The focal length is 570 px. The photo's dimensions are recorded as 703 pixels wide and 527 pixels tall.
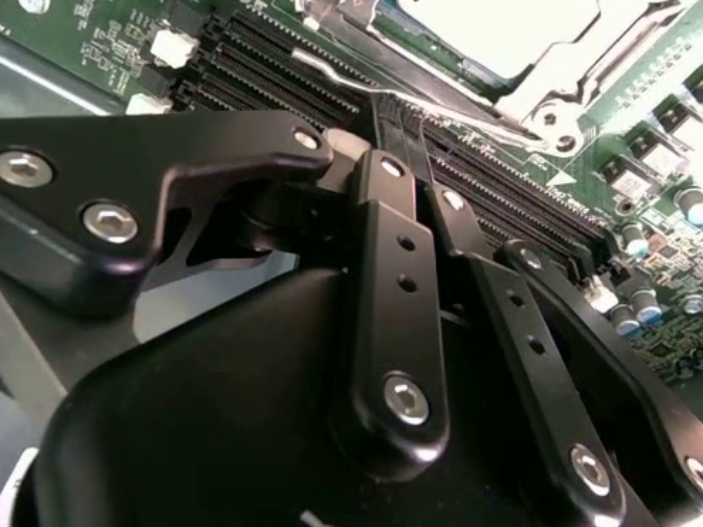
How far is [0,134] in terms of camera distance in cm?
7.4

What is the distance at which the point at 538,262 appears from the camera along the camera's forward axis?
131mm

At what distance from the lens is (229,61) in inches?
5.98

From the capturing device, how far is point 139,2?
0.15m

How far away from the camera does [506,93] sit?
15.3cm

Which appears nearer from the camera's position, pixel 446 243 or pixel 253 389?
pixel 253 389

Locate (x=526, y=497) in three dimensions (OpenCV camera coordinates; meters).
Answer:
(0.023, 0.031, 0.075)

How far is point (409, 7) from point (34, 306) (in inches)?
4.24

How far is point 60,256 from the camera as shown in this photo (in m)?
0.07

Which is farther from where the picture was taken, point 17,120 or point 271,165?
point 271,165

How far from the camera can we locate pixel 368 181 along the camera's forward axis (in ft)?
0.38

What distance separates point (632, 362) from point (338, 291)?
0.06 metres

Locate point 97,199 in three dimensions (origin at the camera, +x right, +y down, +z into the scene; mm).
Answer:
(-34, -9, 75)

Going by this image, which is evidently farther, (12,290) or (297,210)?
(297,210)

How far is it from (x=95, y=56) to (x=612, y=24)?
0.461ft

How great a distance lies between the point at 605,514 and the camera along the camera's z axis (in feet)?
0.23
